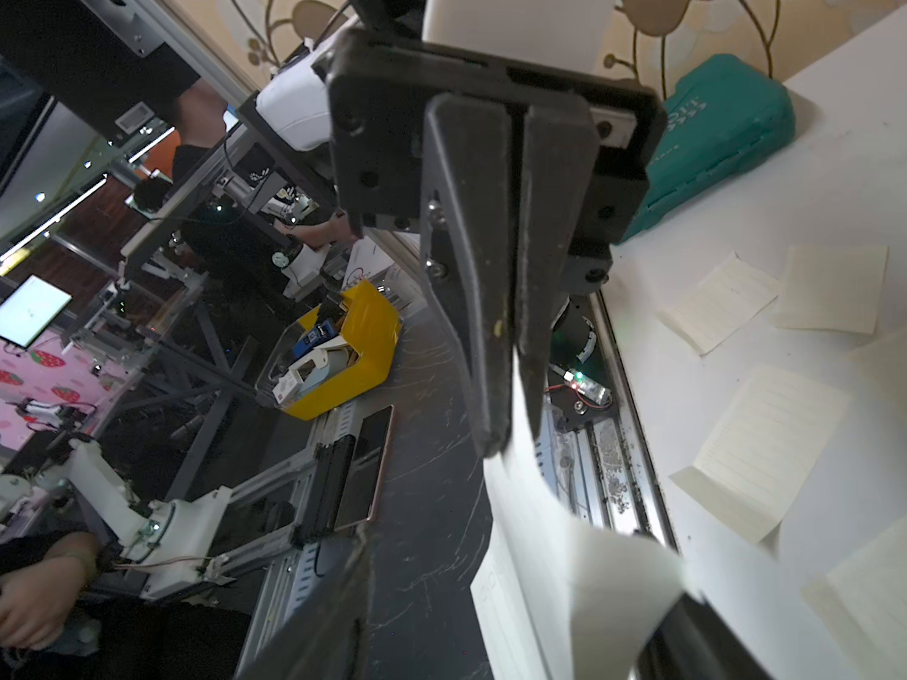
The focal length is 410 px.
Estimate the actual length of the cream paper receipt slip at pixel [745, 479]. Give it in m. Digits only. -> 0.126
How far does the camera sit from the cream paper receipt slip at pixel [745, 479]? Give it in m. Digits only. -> 0.317
